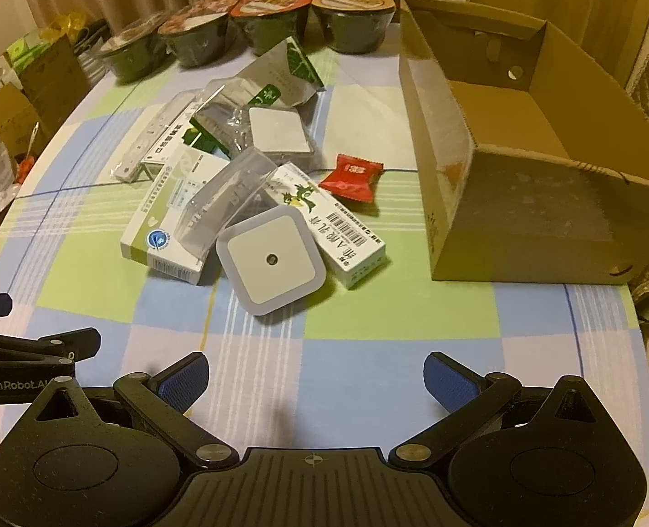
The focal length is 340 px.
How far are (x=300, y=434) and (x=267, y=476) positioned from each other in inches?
6.25

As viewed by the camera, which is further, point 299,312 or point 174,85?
point 174,85

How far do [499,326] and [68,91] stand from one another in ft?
4.835

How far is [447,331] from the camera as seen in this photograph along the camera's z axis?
223 mm

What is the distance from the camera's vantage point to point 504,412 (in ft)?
0.233

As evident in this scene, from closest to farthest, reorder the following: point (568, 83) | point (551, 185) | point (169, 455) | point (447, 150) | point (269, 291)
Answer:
point (169, 455)
point (551, 185)
point (447, 150)
point (269, 291)
point (568, 83)

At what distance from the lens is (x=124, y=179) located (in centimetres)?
33.4

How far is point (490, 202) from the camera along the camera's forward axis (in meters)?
0.177

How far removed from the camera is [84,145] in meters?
0.402

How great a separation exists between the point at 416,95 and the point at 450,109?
0.398 feet

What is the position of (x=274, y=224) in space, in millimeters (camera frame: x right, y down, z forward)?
(-32, -25, 217)

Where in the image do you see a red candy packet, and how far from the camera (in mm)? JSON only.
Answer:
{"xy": [349, 179], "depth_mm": 281}

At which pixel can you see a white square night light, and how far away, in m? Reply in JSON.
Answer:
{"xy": [270, 258], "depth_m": 0.221}

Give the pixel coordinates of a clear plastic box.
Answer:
(224, 204)

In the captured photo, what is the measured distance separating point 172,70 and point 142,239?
43.4cm

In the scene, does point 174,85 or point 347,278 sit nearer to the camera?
point 347,278

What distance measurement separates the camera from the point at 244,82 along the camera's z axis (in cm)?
29.9

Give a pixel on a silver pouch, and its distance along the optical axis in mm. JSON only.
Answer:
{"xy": [278, 76], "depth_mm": 323}

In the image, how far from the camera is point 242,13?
1.324 ft

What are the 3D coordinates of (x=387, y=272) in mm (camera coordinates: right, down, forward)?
(47, 7, 252)

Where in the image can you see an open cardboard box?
(518,149)

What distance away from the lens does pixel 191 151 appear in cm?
27.3
